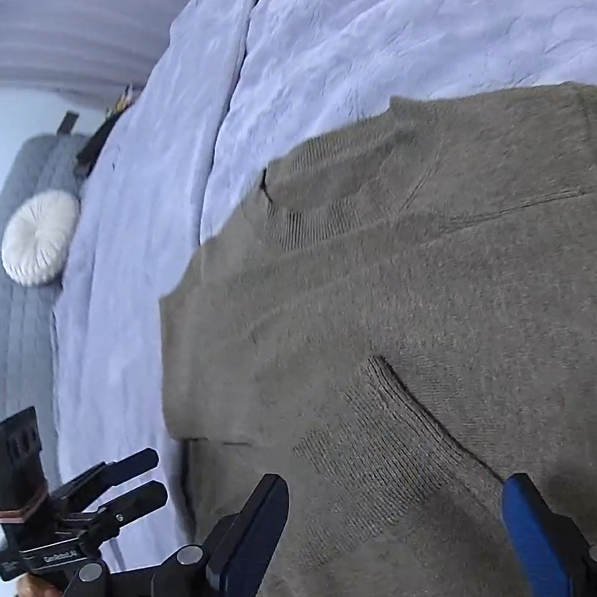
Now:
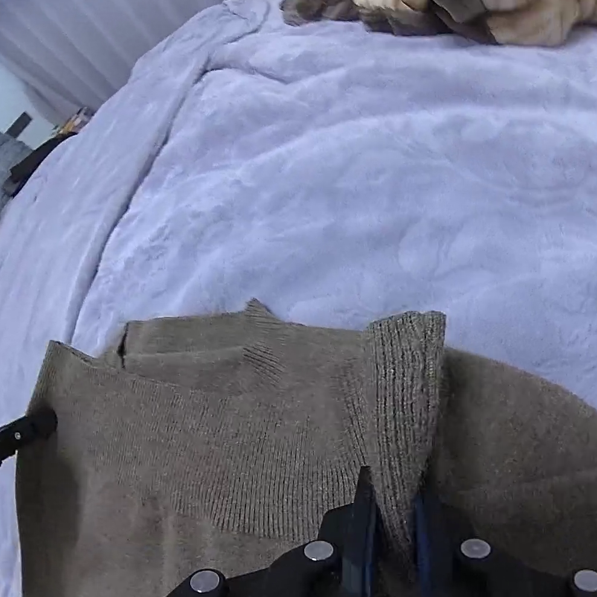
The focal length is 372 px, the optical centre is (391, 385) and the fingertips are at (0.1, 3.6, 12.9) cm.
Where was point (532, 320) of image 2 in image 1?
out of view
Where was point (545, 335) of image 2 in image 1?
out of view
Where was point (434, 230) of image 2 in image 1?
[534, 23]
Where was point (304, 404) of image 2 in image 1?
[463, 150]
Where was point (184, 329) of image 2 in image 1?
[329, 142]
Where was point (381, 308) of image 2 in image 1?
[509, 77]
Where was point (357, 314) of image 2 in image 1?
[491, 84]
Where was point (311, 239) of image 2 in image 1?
[432, 48]
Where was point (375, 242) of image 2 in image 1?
[489, 37]
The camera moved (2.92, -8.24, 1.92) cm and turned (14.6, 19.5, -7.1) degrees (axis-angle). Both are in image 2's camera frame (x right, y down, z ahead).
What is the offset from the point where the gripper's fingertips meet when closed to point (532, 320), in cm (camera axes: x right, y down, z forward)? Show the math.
Same point in image 1: out of view, so can't triangulate
Depth ≈ 15.5 cm
Right of the camera ≈ 6.2 cm
Down from the camera ≈ -2.9 cm
Offset = (right, down, depth) − fingertips = (6.2, -2.9, 15.5) − (0.1, 3.6, 12.9) = (6.1, -6.5, 2.6) cm
If I closed now, would that point be between the fingertips? no
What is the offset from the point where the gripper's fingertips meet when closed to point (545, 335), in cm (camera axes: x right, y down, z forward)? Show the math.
Same point in image 1: out of view, so can't triangulate
Depth ≈ 15.2 cm
Right of the camera ≈ 6.8 cm
Down from the camera ≈ -2.2 cm
Offset = (right, down, depth) − fingertips = (6.8, -2.2, 15.2) − (0.1, 3.6, 12.9) = (6.7, -5.8, 2.3) cm
If I closed now, would that point be between the fingertips? no
